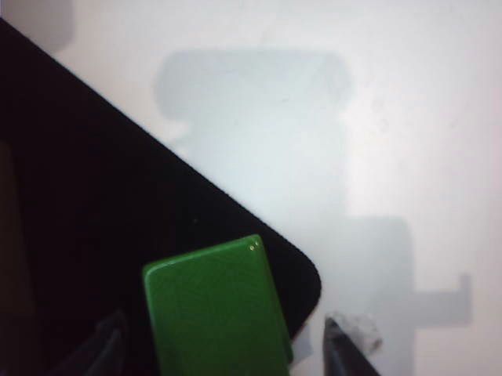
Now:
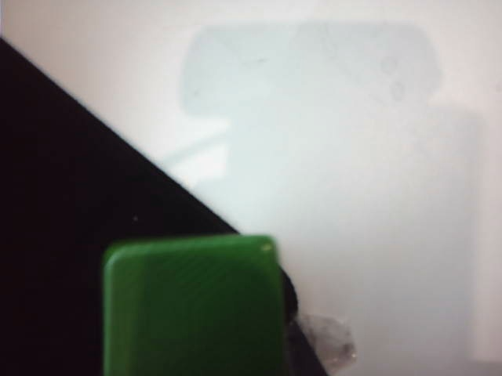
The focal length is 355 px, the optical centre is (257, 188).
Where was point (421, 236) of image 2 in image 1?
[397, 228]
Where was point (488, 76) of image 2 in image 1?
[438, 115]
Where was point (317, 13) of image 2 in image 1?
[320, 65]
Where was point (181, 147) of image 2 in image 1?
[221, 162]
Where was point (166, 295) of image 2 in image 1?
[264, 259]
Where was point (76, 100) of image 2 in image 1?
[134, 124]
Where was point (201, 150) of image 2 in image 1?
[236, 164]
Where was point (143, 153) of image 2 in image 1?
[191, 167]
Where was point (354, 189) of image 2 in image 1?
[350, 195]
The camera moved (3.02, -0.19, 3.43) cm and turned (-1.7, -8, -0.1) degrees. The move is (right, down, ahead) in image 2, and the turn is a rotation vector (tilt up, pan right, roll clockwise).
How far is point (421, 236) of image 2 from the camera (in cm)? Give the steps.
Same point in image 1: (397, 228)
Lens distortion: small
Corrected for the turn = (397, 228) rotated by (1.7, 8, 0.1) degrees = (457, 220)
Disparity in x = 457 - 421 = 36 px
Pixels from centre = 457 - 257 = 200 px
Depth = (focal length * move right - pixels from centre * move ahead) / disparity = (355 * 3.02 - 200 * 3.43) / 36 = (1072.1 - 686) / 36 = 386.1 / 36 = 10.7 cm
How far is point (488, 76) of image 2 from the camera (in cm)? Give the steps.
Same point in image 1: (438, 115)
Lens distortion: small
Corrected for the turn = (438, 115) rotated by (1.7, 8, 0.1) degrees = (507, 97)
Disparity in y = 97 - 76 = 21 px
Pixels from centre = 97 - 188 = -91 px
Depth = (focal length * move down - pixels from centre * move ahead) / disparity = (355 * (-0.19) - (-91) * 3.43) / 21 = (-67.45 - (-312.13)) / 21 = 244.68 / 21 = 11.7 cm
